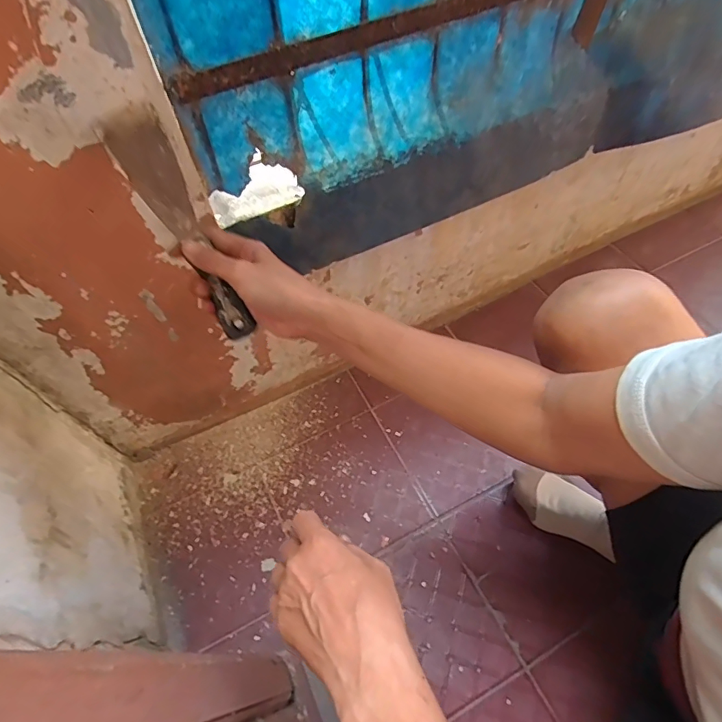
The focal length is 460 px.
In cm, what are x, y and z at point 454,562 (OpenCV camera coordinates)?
(12.9, 27.9, 64.3)

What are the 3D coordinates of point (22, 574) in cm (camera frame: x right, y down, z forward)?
(-27.7, 17.5, 37.9)

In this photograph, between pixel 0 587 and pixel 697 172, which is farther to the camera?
pixel 697 172

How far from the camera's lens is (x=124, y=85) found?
0.348m

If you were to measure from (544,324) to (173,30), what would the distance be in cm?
37.4

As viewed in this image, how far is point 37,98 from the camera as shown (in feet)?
1.091

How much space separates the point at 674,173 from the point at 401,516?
0.839 metres

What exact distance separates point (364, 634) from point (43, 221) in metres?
0.413

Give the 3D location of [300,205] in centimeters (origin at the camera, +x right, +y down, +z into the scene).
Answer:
(-6.6, -17.0, 51.0)

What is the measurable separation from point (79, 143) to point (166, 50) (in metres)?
0.099

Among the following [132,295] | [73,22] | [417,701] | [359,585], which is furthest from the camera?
[132,295]

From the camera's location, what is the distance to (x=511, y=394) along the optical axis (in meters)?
0.368

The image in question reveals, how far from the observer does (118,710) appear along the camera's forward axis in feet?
0.586

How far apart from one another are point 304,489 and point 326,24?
0.575m

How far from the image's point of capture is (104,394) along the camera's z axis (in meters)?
0.594

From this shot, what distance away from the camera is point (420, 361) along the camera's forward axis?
380 millimetres

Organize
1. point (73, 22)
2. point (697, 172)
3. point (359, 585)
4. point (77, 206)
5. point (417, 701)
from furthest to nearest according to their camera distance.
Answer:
1. point (697, 172)
2. point (77, 206)
3. point (73, 22)
4. point (359, 585)
5. point (417, 701)

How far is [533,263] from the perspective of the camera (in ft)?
2.810

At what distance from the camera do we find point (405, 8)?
0.427 metres

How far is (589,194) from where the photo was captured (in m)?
0.817

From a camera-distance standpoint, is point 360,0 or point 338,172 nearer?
point 360,0

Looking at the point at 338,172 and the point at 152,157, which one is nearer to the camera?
the point at 152,157

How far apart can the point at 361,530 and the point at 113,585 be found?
31.4cm
